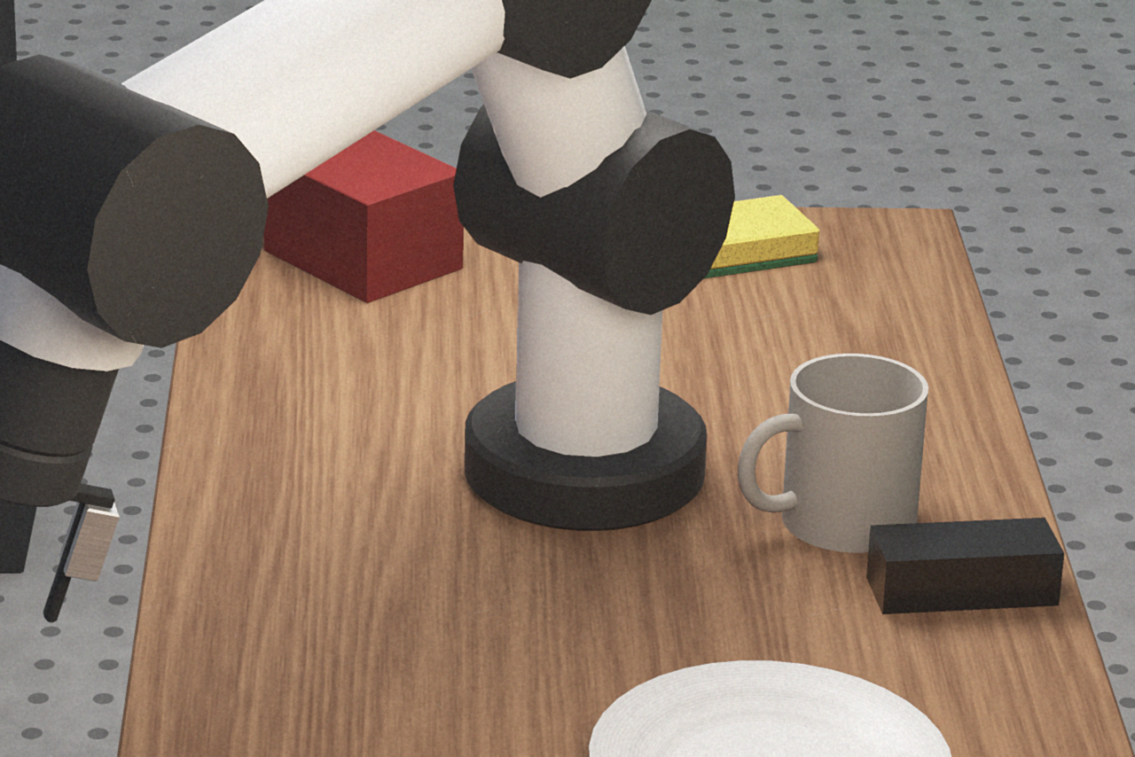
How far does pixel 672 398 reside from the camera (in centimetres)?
208.0

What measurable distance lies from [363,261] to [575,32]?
1.500 feet

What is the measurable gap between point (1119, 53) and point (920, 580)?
2.93 meters

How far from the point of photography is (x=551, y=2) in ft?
5.94

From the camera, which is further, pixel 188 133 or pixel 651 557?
pixel 651 557

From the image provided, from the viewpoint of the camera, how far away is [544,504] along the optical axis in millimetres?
1996

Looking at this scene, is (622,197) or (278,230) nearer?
(622,197)

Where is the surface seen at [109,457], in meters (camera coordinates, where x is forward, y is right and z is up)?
(3.626, -0.477, -0.083)

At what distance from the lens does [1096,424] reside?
12.331ft

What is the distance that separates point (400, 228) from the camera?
226.1cm

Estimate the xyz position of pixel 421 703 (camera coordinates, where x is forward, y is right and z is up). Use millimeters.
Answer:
(1833, -77, -171)

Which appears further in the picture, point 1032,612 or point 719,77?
point 719,77

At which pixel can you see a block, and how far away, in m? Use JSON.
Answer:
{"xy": [965, 565], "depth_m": 1.922}

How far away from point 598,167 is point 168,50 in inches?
110.78

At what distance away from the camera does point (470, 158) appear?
6.465 feet

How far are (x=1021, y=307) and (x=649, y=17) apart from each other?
0.99 meters

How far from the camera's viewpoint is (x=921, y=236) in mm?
2386

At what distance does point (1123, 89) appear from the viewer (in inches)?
182.22
